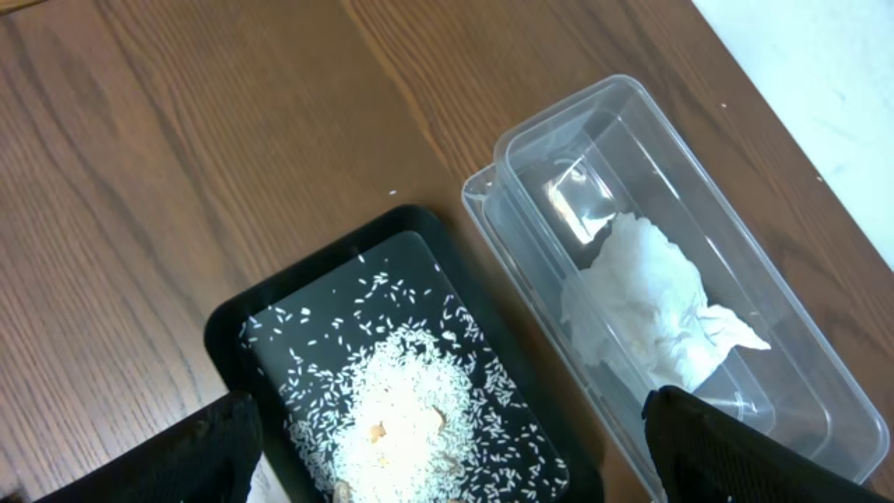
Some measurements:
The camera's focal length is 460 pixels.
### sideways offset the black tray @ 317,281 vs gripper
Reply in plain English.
Measured sideways from the fingers, the position of the black tray @ 317,281 is 4.1 inches to the left.

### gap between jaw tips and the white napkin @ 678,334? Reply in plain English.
Measured from the fingertips, the white napkin @ 678,334 is 13.0 inches away.

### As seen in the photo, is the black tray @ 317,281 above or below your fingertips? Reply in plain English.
The black tray @ 317,281 appears above the fingertips in the photo.

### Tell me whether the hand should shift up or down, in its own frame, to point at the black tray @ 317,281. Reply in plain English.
In the gripper's frame, the vertical direction toward the black tray @ 317,281 is down.

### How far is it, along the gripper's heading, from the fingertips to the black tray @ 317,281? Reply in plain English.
The forward distance from the fingertips along the gripper's axis to the black tray @ 317,281 is 9.6 inches.

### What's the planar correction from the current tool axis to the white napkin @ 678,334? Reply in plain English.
The sideways and vertical offset from the gripper's axis to the white napkin @ 678,334 is 7.3 inches to the right and 5.9 inches down.

